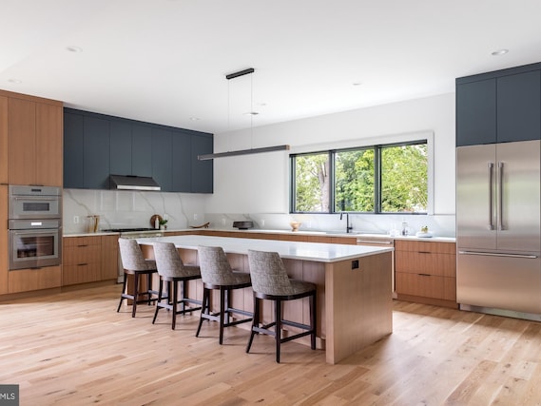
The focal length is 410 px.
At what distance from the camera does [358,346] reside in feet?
11.6

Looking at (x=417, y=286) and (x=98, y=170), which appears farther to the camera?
(x=98, y=170)

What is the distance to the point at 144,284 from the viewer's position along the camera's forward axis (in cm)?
522

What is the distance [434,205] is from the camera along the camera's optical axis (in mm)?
5771

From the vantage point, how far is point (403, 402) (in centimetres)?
258

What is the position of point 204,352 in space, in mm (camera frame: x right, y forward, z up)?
(-556, 3451, -1261)

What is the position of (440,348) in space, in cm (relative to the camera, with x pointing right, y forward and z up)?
(147, 359, -125)

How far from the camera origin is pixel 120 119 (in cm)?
679

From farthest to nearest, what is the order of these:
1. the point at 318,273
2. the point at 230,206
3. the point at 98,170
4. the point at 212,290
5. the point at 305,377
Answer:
the point at 230,206 → the point at 98,170 → the point at 212,290 → the point at 318,273 → the point at 305,377

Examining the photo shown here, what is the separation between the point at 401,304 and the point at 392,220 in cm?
138

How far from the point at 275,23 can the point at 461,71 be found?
249 cm

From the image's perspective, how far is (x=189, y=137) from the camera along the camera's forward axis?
7.97 metres

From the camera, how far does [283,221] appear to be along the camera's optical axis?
7.43 meters

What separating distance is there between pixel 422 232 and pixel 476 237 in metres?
0.85

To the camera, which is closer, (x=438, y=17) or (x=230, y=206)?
(x=438, y=17)

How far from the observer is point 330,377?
2958 mm

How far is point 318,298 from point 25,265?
13.5 ft

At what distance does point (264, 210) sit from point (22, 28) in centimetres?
516

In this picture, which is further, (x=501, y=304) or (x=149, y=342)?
(x=501, y=304)

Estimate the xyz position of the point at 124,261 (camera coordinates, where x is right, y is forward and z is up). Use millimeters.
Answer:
(-1677, 4644, -664)

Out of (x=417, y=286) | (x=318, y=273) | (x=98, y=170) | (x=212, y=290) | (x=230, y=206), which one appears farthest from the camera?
(x=230, y=206)

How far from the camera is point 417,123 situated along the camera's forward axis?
592 cm

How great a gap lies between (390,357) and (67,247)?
4.69 meters
